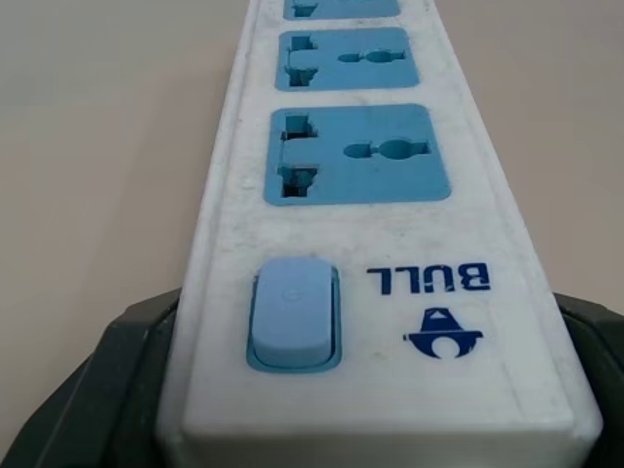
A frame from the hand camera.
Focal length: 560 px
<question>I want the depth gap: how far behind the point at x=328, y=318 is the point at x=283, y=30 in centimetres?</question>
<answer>7.4 centimetres.</answer>
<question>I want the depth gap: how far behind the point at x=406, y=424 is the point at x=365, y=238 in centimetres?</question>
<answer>2.2 centimetres.</answer>
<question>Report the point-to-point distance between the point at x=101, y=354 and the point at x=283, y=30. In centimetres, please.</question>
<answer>10.4 centimetres.</answer>
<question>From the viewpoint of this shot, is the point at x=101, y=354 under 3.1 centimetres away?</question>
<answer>Nope.</answer>
